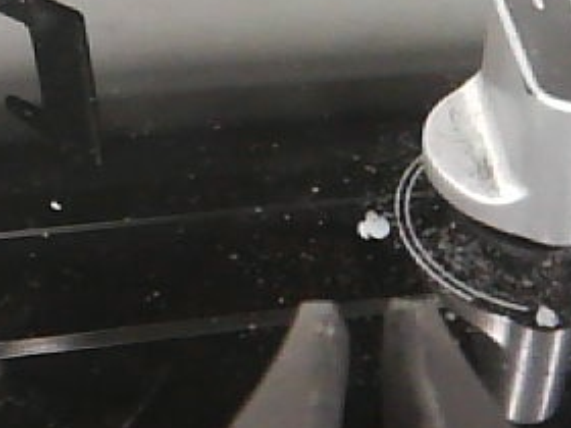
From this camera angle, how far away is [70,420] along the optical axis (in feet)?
0.539

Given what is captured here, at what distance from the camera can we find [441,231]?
0.611ft

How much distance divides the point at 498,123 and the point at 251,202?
0.053 meters

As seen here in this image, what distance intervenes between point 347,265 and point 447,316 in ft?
0.072

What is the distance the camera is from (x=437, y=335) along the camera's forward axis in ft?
0.319

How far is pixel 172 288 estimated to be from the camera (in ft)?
0.607

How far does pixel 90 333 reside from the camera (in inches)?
7.03

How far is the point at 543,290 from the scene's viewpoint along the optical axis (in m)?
0.174

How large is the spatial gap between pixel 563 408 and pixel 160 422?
0.205 feet

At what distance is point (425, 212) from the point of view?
190 millimetres

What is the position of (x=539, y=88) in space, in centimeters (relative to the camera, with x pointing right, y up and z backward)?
(4.0, 2.0, -15.5)

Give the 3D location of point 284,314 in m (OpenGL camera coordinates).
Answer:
(0.000, -0.017, -0.176)

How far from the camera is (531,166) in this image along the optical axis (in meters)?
0.163

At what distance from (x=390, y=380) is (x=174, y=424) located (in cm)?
7.3

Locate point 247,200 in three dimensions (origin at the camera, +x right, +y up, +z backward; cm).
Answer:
(-0.7, 0.3, -20.1)

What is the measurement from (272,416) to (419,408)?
0.039 feet

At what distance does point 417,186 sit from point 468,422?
119 mm

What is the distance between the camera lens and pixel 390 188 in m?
0.200
